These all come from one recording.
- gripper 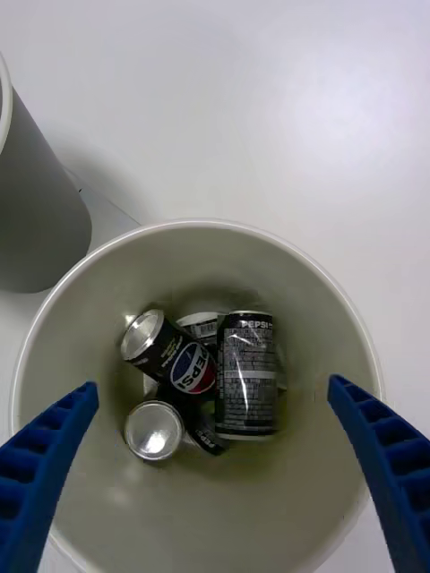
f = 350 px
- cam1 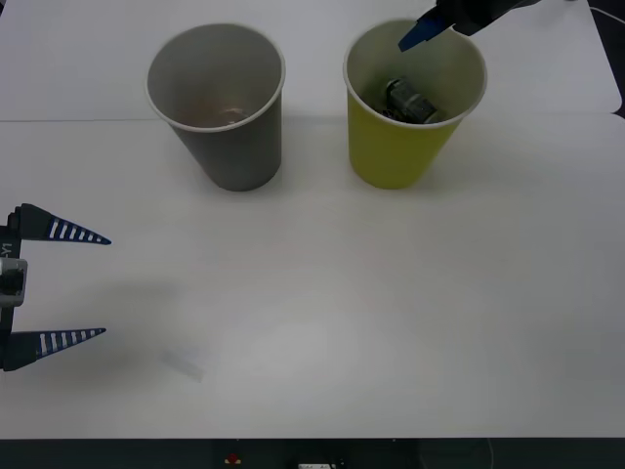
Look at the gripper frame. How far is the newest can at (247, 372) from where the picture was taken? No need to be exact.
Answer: It's 29 cm away.
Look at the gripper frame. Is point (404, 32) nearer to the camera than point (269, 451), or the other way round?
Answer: It looks like point (269, 451) is nearer.
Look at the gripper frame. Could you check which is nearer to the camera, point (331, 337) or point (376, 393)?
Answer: Closer: point (376, 393)
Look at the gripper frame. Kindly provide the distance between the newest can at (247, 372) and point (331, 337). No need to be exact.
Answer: Roughly 8 cm in a straight line.
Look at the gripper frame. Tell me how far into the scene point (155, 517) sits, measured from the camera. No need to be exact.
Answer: Maybe 23 cm.
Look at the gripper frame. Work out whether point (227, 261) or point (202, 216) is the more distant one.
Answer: The farther one is point (202, 216).
